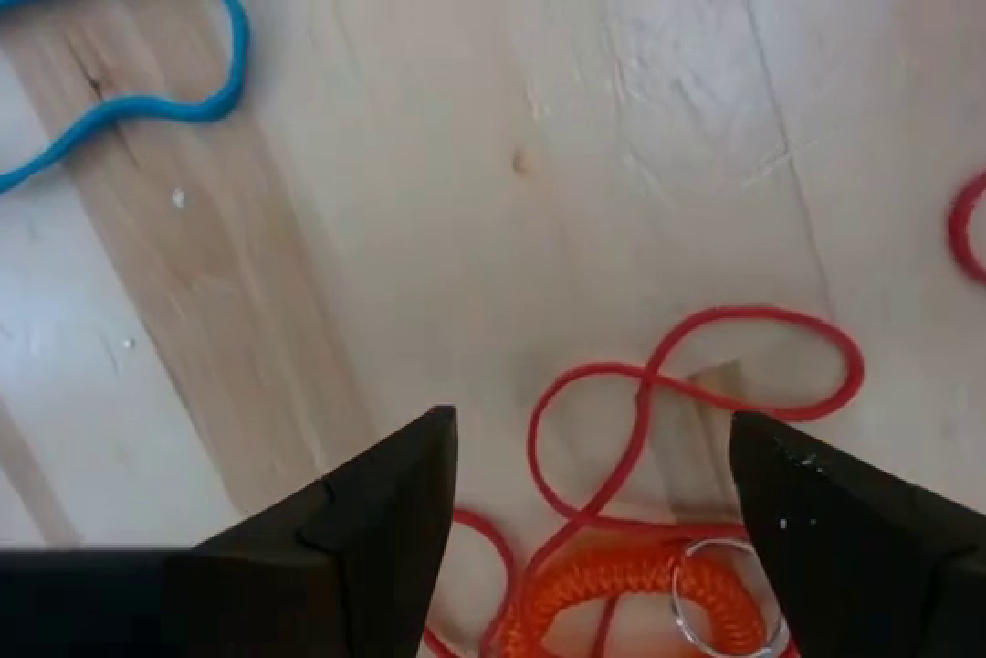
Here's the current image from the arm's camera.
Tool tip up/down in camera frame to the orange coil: down
